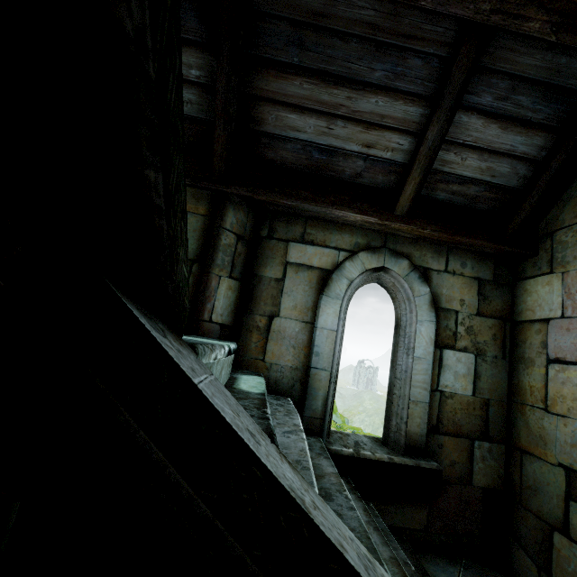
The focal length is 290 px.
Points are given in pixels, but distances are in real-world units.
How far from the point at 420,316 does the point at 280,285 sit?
1.59 metres

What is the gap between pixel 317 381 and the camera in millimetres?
2982

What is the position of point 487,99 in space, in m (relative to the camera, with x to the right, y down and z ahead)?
(1.74, -1.65, 2.52)

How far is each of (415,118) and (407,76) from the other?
0.34 metres

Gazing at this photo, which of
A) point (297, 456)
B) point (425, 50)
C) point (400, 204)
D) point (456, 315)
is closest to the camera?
point (297, 456)

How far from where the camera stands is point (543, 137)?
2.67 meters

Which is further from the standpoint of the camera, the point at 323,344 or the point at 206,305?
the point at 323,344

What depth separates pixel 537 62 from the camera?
2.35 meters

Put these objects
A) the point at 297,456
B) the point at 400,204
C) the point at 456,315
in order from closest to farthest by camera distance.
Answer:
the point at 297,456 < the point at 400,204 < the point at 456,315

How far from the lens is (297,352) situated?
9.96 ft

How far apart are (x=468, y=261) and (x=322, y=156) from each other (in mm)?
2094

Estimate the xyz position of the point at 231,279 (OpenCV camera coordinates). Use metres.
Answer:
(-0.59, -0.09, 2.95)

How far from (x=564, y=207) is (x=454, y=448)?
271cm

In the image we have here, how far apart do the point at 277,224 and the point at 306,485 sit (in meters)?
2.64

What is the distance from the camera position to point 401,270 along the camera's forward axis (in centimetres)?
326

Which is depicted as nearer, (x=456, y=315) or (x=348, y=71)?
(x=348, y=71)

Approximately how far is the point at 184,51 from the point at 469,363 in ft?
13.5

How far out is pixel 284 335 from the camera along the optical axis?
10.0ft

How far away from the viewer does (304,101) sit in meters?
2.61

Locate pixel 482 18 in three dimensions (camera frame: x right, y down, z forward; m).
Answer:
(1.39, -1.93, 2.06)

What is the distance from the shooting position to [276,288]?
10.2ft

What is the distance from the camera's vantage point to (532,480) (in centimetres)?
274

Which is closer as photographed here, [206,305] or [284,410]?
[284,410]
